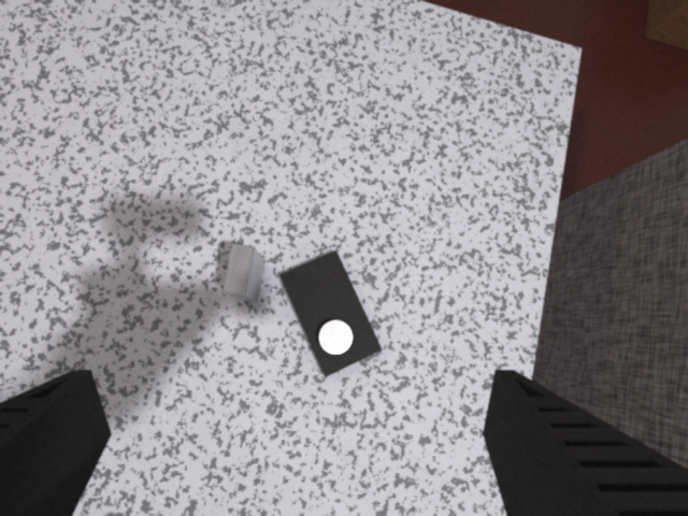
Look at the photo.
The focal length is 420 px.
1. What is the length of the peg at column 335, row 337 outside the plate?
1.6 cm
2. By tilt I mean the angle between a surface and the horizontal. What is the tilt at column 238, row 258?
0°
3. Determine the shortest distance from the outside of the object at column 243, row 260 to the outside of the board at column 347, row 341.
1.9 cm
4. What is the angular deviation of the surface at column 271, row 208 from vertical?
90°
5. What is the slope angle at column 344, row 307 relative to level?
0°
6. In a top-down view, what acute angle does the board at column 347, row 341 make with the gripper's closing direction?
65°
